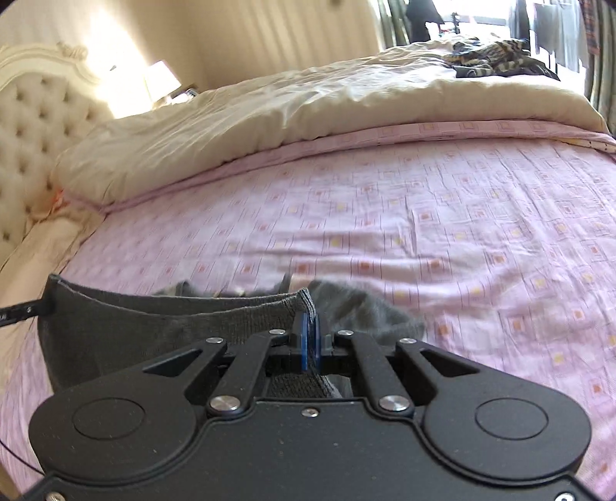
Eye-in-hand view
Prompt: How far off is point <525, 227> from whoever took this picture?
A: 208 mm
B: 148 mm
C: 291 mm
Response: C

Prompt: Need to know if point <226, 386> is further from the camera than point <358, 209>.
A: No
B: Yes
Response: A

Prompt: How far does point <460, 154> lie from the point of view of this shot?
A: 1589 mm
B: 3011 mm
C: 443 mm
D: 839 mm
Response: C

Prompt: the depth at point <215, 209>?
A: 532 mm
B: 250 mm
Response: A

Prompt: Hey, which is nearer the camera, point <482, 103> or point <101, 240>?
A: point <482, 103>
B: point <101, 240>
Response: A

